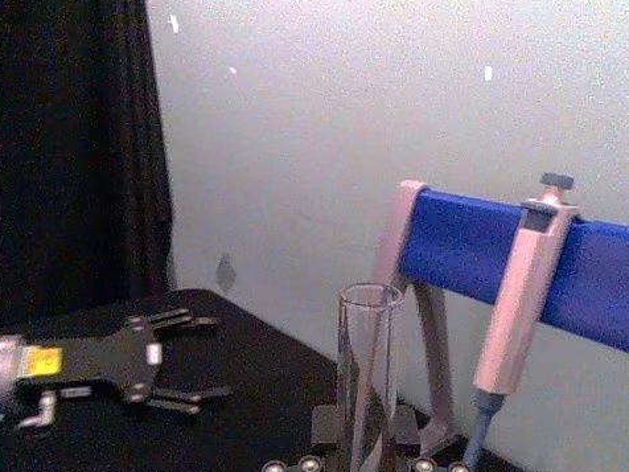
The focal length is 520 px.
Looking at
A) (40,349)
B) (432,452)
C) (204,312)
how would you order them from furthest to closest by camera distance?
(204,312), (432,452), (40,349)

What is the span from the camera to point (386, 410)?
13.4cm

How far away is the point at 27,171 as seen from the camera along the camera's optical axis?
91.8 centimetres

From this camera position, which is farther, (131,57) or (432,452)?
(131,57)

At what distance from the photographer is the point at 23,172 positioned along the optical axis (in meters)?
0.915

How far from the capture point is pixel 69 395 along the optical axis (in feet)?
1.272

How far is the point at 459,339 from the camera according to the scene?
20.61 inches

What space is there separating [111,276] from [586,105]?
903 millimetres

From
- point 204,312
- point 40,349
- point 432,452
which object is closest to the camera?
point 40,349

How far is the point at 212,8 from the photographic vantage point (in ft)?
2.612

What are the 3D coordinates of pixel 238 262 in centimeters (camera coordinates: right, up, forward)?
(-12.4, -4.4, 86.1)

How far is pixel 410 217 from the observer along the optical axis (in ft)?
1.320

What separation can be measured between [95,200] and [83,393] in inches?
26.56

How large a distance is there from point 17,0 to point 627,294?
97.1 cm

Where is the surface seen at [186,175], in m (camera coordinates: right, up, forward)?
(-0.228, 0.109, 0.952)

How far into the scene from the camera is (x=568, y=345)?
1.412 feet

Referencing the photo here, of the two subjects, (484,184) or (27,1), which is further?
(27,1)

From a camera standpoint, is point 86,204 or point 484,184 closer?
point 484,184

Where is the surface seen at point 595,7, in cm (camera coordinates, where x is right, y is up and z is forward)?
(20.8, 16.9, 37.9)

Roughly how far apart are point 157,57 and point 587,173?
0.797m

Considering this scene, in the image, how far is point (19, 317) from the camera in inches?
37.39

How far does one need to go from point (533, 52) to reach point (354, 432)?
0.388 meters

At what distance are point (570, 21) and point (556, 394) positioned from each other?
1.017 ft
